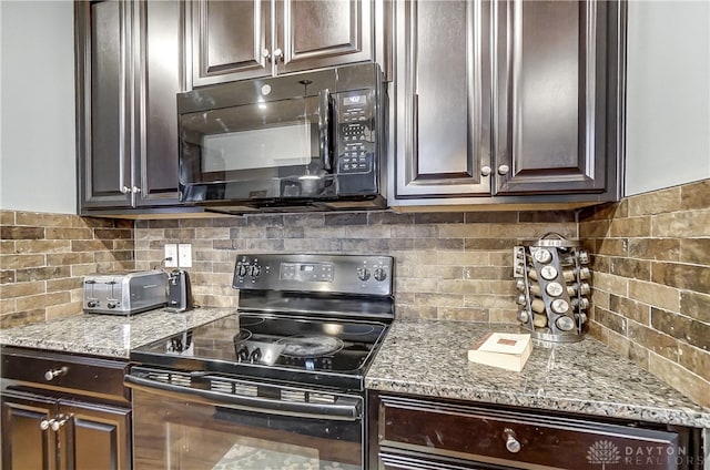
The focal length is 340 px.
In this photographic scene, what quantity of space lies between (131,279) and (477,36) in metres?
1.76

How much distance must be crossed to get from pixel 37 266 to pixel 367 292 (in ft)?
4.66

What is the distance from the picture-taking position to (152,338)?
1.25 metres

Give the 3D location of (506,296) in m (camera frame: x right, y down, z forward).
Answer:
(0.64, 0.26, 1.44)

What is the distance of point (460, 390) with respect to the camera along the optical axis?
0.84 metres

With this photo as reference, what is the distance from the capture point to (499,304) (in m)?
1.45

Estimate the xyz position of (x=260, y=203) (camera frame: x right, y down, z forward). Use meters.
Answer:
(-0.37, -0.12, 1.34)

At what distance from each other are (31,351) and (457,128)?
1.71 meters

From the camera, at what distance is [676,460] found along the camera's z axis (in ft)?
2.40

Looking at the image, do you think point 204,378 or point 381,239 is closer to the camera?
point 204,378

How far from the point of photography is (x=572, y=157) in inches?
42.4

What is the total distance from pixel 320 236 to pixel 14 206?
1243 millimetres

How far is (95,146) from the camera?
62.4 inches

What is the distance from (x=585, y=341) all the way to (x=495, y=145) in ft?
2.45

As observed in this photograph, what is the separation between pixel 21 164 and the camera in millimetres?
1411

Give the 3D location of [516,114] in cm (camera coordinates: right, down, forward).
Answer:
(53, -39, 112)

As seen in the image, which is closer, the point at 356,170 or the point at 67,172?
the point at 356,170

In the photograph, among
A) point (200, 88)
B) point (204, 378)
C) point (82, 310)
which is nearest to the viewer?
point (204, 378)

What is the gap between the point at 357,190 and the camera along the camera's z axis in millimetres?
1134

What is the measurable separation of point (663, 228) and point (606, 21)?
67 cm

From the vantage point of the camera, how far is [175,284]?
1691 mm

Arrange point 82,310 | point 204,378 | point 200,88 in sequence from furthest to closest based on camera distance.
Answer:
point 82,310, point 200,88, point 204,378

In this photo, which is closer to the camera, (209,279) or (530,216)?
(530,216)
